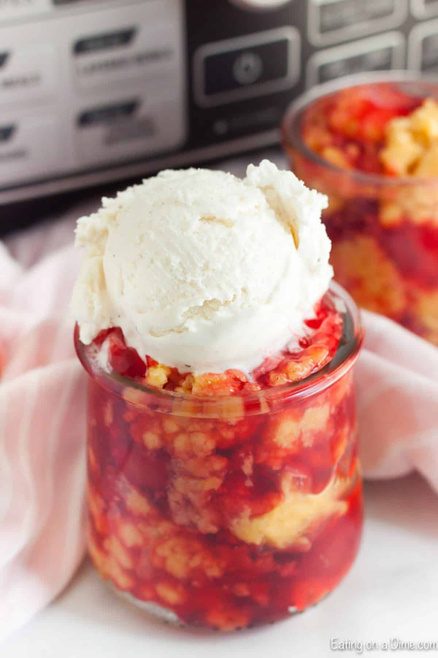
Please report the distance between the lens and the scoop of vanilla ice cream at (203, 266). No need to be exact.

I'd say 30 centimeters.

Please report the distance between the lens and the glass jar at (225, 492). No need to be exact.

I'd say 31 centimeters.

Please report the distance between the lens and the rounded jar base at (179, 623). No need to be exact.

I'd say 33 centimeters.

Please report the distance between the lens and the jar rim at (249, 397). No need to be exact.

I'd say 30 centimeters.

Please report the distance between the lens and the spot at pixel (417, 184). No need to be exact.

I'd say 41 centimeters.

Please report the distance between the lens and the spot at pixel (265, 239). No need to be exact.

I'd say 30 centimeters.

